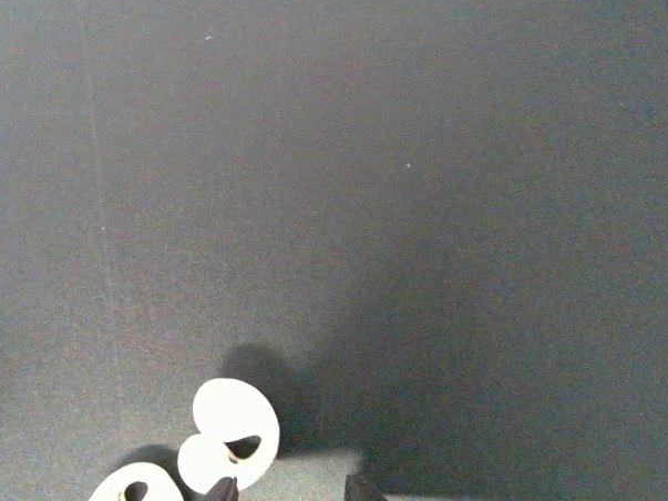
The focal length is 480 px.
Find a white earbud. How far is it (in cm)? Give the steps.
Location: (233, 411)
Edge pixels: (199, 431), (276, 453)
Size in pixels = √((276 - 199)² + (453 - 431)²) = 80 px
True size ≈ 2.0 cm
Distance = focal length · true size / size in pixels = 480 · 2.0 / 80 = 12.0 cm
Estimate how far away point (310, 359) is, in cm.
12.0
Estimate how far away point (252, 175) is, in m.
0.130
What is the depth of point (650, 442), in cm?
9.8
